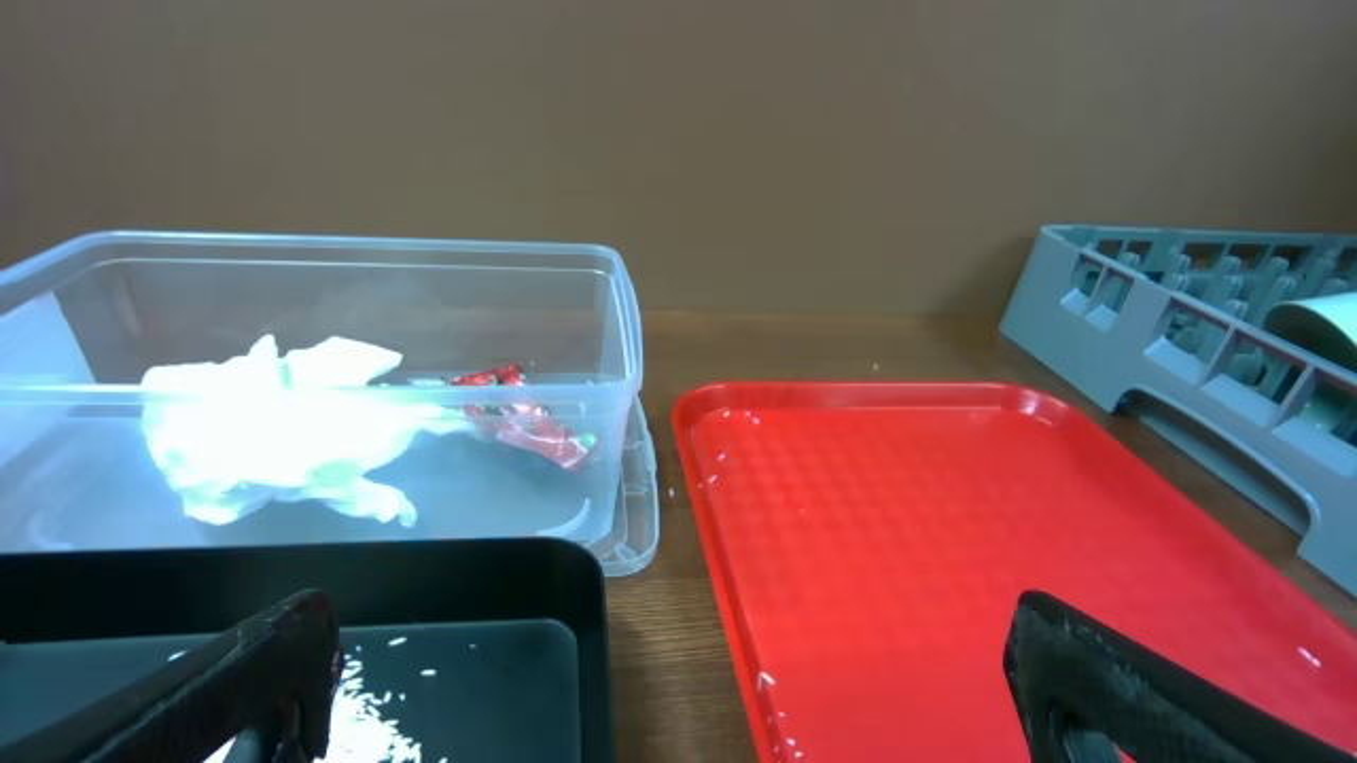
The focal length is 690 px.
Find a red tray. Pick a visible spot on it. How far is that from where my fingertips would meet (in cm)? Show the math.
Where the fingertips would meet: pixel (672, 627), depth: about 9.5 cm
Red tray: pixel (902, 501), depth: about 40.6 cm
Ahead = object depth - fingertip depth = 40.6 - 9.5 = 31.1 cm
Right of the fingertips: about 13.3 cm
Down from the fingertips: about 3.5 cm
Total distance = sqrt(ahead^2 + right^2 + down^2) = sqrt(31.1^2 + 13.3^2 + 3.5^2) = 34.0 cm
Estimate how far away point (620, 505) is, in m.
0.38
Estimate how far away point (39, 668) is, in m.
0.27
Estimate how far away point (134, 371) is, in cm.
42.5
